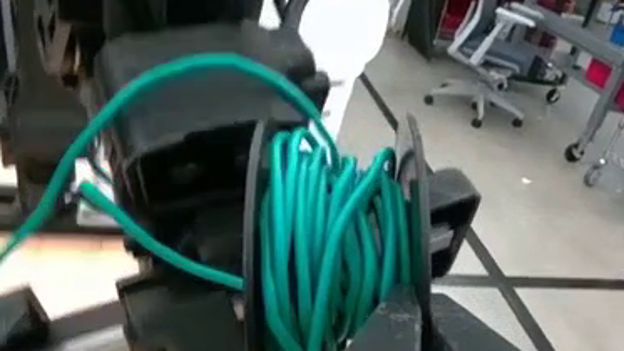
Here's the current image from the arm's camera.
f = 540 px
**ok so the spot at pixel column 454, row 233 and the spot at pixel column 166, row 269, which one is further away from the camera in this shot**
The spot at pixel column 454, row 233.

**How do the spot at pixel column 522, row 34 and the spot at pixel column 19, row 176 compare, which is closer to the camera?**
The spot at pixel column 19, row 176.

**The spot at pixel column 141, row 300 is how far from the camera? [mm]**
162mm.

